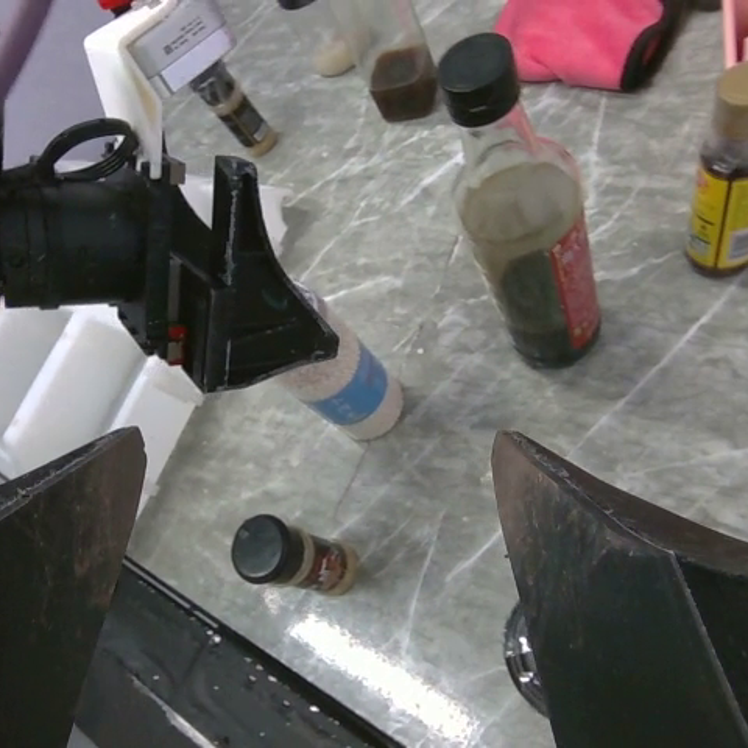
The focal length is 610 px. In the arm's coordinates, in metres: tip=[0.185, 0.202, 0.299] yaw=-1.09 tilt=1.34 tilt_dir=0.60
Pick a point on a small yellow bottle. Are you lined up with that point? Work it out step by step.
Small yellow bottle: pixel (733, 156)
Spot straight below the gripper: (534, 576)
Gap right in the image ≈ 0.147 m
Gap up in the image ≈ 0.194 m
Image right, in the arm's axes = (cos(yaw), sin(yaw)) = (cos(-1.09), sin(-1.09)) = (0.462, -0.887)
Image up, in the arm's axes = (-sin(yaw), cos(yaw)) = (0.887, 0.462)
Move = gap right × image right + gap up × image up = 0.147 × (0.462, -0.887) + 0.194 × (0.887, 0.462) = (0.240, -0.041) m
New position = tip + move = (0.185, 0.202) + (0.240, -0.041) = (0.425, 0.161) m
Distance to move = √(0.240² + (-0.041)²) = 0.243 m
Lined up (within 0.02 m)? 0.243 ≥ 0.02, so no
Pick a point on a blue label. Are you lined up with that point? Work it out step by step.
Blue label: pixel (356, 391)
Spot straight below the gripper: (534, 576)
Gap right in the image ≈ -0.089 m
Gap up in the image ≈ 0.114 m
Image right, in the arm's axes = (cos(yaw), sin(yaw)) = (cos(-1.09), sin(-1.09)) = (0.462, -0.887)
Image up, in the arm's axes = (-sin(yaw), cos(yaw)) = (0.887, 0.462)
Move = gap right × image right + gap up × image up = -0.089 × (0.462, -0.887) + 0.114 × (0.887, 0.462) = (0.060, 0.132) m
New position = tip + move = (0.185, 0.202) + (0.060, 0.132) = (0.245, 0.334) m
Distance to move = √(0.060² + 0.132²) = 0.145 m
Lined up (within 0.02 m)? 0.145 ≥ 0.02, so no
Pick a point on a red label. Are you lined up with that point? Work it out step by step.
Red label: pixel (575, 290)
Spot straight below the gripper: (534, 576)
Gap right in the image ≈ 0.058 m
Gap up in the image ≈ 0.143 m
Image right, in the arm's axes = (cos(yaw), sin(yaw)) = (cos(-1.09), sin(-1.09)) = (0.462, -0.887)
Image up, in the arm's axes = (-sin(yaw), cos(yaw)) = (0.887, 0.462)
Move = gap right × image right + gap up × image up = 0.058 × (0.462, -0.887) + 0.143 × (0.887, 0.462) = (0.154, 0.015) m
New position = tip + move = (0.185, 0.202) + (0.154, 0.015) = (0.339, 0.217) m
Distance to move = √(0.154² + 0.015²) = 0.155 m
Lined up (within 0.02 m)? 0.155 ≥ 0.02, so no
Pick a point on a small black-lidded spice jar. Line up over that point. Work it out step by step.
Small black-lidded spice jar: pixel (290, 555)
Spot straight below the gripper: (534, 576)
Gap right in the image ≈ -0.122 m
Gap up in the image ≈ 0.007 m
Image right, in the arm's axes = (cos(yaw), sin(yaw)) = (cos(-1.09), sin(-1.09)) = (0.462, -0.887)
Image up, in the arm's axes = (-sin(yaw), cos(yaw)) = (0.887, 0.462)
Move = gap right × image right + gap up × image up = -0.122 × (0.462, -0.887) + 0.007 × (0.887, 0.462) = (-0.050, 0.111) m
New position = tip + move = (0.185, 0.202) + (-0.050, 0.111) = (0.135, 0.313) m
Distance to move = √((-0.050)² + 0.111²) = 0.122 m
Lined up to begin with (within 0.02 m)? 0.122 ≥ 0.02, so no
